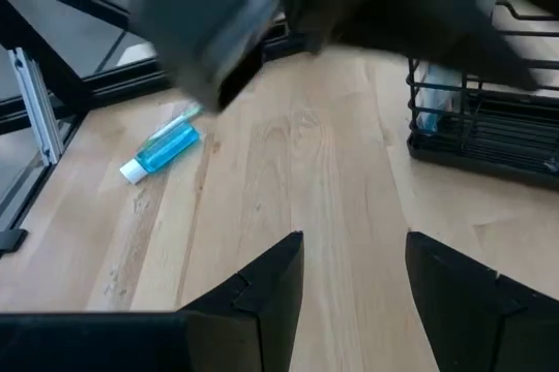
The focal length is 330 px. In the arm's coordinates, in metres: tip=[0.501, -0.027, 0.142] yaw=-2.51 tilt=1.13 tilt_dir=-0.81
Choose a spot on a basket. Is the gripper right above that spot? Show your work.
Basket: at (528, 114)
Going straight down, the gripper lands at: (395, 359)
Error right in the picture ≈ 0.139 m
Error up in the picture ≈ 0.175 m
Picture right, in the arm's axes = (cos(yaw), sin(yaw)) = (cos(-2.51), sin(-2.51)) = (-0.807, -0.590)
Picture up, in the arm's axes = (-sin(yaw), cos(yaw)) = (0.590, -0.807)
Move = error right * picture right + error up * picture up = 0.139 * (-0.807, -0.590) + 0.175 * (0.590, -0.807) = (-0.009, -0.223) m
Target = tip + move = (0.501, -0.027) + (-0.009, -0.223) = (0.492, -0.250) m
Length of the move = sqrt((-0.009)^2 + (-0.223)^2) = 0.223 m
Lined up (within 0.02 m)? 0.223 >= 0.02, so no
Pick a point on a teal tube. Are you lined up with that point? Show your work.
Teal tube: at (159, 152)
Going straight down, the gripper lands at: (395, 359)
Error right in the picture ≈ -0.224 m
Error up in the picture ≈ 0.216 m
Picture right, in the arm's axes = (cos(yaw), sin(yaw)) = (cos(-2.51), sin(-2.51)) = (-0.807, -0.590)
Picture up, in the arm's axes = (-sin(yaw), cos(yaw)) = (0.590, -0.807)
Move = error right * picture right + error up * picture up = -0.224 * (-0.807, -0.590) + 0.216 * (0.590, -0.807) = (0.308, -0.042) m
Target = tip + move = (0.501, -0.027) + (0.308, -0.042) = (0.809, -0.069) m
Length of the move = sqrt(0.308^2 + (-0.042)^2) = 0.311 m
Lined up (within 0.02 m)? 0.311 >= 0.02, so no
